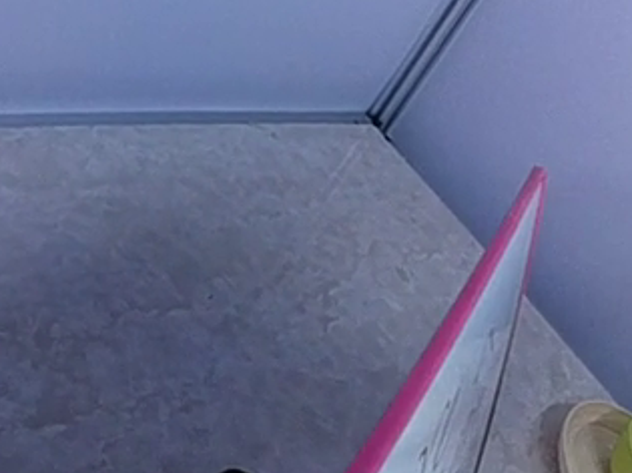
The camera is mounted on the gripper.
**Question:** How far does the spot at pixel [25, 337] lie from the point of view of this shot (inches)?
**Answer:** 17.2 inches

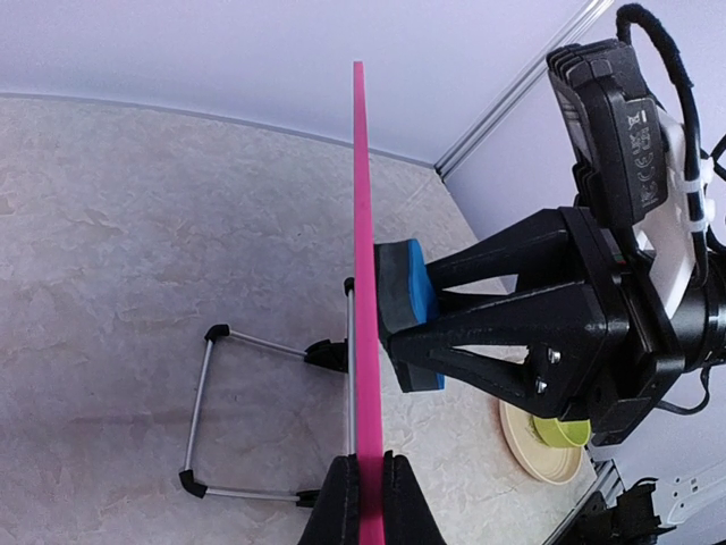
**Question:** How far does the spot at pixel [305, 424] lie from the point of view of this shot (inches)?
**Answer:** 13.9 inches

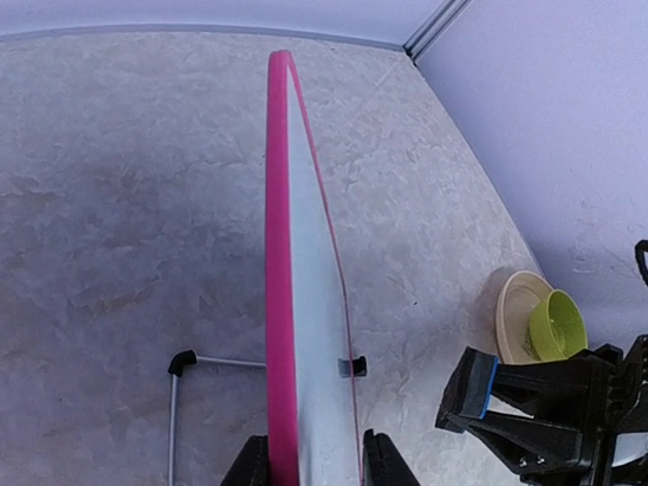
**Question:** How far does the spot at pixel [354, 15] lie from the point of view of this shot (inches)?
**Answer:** 25.4 inches

